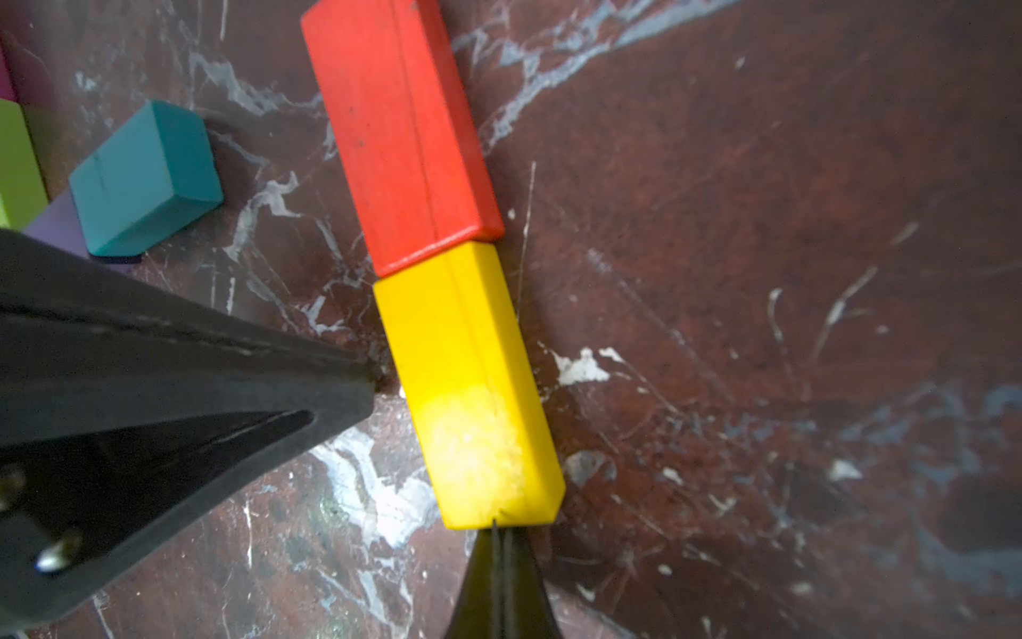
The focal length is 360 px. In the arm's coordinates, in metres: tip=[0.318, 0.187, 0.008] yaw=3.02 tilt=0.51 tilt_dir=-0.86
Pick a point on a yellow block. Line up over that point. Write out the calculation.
Yellow block: pixel (445, 302)
Spot straight below the gripper: (505, 519)
Error right in the picture ≈ -0.009 m
Error up in the picture ≈ 0.056 m
Picture right, in the arm's axes = (cos(yaw), sin(yaw)) = (cos(3.02), sin(3.02)) = (-0.993, 0.121)
Picture up, in the arm's axes = (-sin(yaw), cos(yaw)) = (-0.121, -0.993)
Move = error right * picture right + error up * picture up = -0.009 * (-0.993, 0.121) + 0.056 * (-0.121, -0.993) = (0.002, -0.057) m
Target = tip + move = (0.318, 0.187) + (0.002, -0.057) = (0.320, 0.130) m
Distance to move = sqrt(0.002^2 + (-0.057)^2) = 0.057 m
Already lined up (within 0.02 m)? 0.057 >= 0.02, so no
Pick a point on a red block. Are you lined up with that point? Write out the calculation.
Red block: pixel (378, 45)
Spot straight below the gripper: (505, 519)
Error right in the picture ≈ -0.024 m
Error up in the picture ≈ 0.107 m
Picture right, in the arm's axes = (cos(yaw), sin(yaw)) = (cos(3.02), sin(3.02)) = (-0.993, 0.121)
Picture up, in the arm's axes = (-sin(yaw), cos(yaw)) = (-0.121, -0.993)
Move = error right * picture right + error up * picture up = -0.024 * (-0.993, 0.121) + 0.107 * (-0.121, -0.993) = (0.011, -0.109) m
Target = tip + move = (0.318, 0.187) + (0.011, -0.109) = (0.329, 0.078) m
Distance to move = sqrt(0.011^2 + (-0.109)^2) = 0.110 m
Lined up (within 0.02 m)? 0.110 >= 0.02, so no
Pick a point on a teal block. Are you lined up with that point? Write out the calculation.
Teal block: pixel (147, 182)
Spot straight below the gripper: (505, 519)
Error right in the picture ≈ -0.116 m
Error up in the picture ≈ 0.088 m
Picture right, in the arm's axes = (cos(yaw), sin(yaw)) = (cos(3.02), sin(3.02)) = (-0.993, 0.121)
Picture up, in the arm's axes = (-sin(yaw), cos(yaw)) = (-0.121, -0.993)
Move = error right * picture right + error up * picture up = -0.116 * (-0.993, 0.121) + 0.088 * (-0.121, -0.993) = (0.105, -0.101) m
Target = tip + move = (0.318, 0.187) + (0.105, -0.101) = (0.423, 0.086) m
Distance to move = sqrt(0.105^2 + (-0.101)^2) = 0.146 m
Lined up (within 0.02 m)? 0.146 >= 0.02, so no
